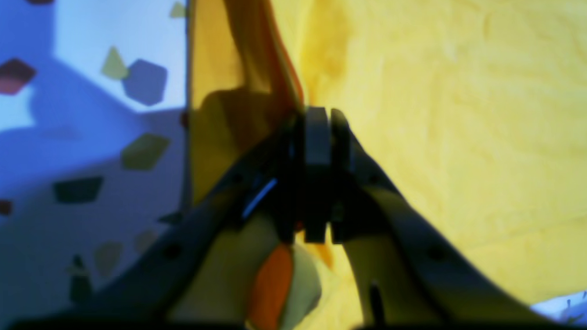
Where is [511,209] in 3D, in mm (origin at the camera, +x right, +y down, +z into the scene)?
(134, 27, 187)

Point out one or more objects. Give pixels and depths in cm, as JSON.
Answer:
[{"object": "T-shirt", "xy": [486, 116], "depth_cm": 17.2}]

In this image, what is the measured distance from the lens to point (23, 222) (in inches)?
3.79

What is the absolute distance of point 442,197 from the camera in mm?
165

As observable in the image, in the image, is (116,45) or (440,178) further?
(440,178)

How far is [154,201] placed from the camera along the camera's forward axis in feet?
0.36

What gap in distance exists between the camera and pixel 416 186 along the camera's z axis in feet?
0.52

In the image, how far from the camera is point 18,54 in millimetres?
91

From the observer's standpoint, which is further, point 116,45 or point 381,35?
point 381,35

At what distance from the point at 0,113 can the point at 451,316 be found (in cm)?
12.1

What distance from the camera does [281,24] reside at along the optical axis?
116 millimetres

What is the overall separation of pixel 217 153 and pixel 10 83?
6.0 centimetres

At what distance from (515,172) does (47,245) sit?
0.746 feet

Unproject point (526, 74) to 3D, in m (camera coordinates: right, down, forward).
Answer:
(0.142, -0.055, 0.182)

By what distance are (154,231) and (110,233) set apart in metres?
0.01

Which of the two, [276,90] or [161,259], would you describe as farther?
[276,90]

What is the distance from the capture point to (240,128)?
0.12 meters

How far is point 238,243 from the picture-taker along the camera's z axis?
0.08 meters
